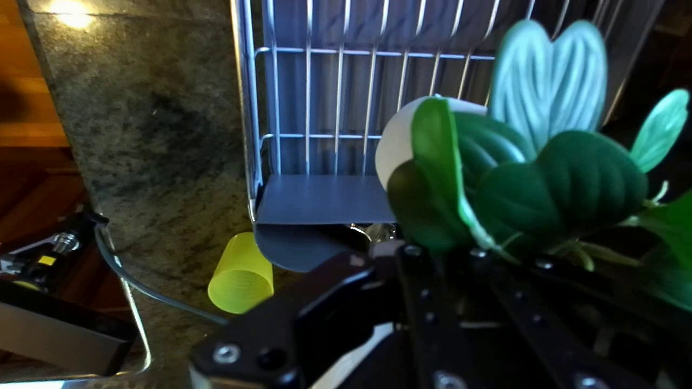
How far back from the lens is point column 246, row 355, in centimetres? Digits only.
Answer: 8
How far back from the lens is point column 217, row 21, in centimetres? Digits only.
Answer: 39
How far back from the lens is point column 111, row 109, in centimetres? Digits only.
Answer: 43
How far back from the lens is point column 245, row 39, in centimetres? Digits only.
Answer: 32
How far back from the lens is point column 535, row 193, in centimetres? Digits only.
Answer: 13
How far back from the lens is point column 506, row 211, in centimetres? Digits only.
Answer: 13
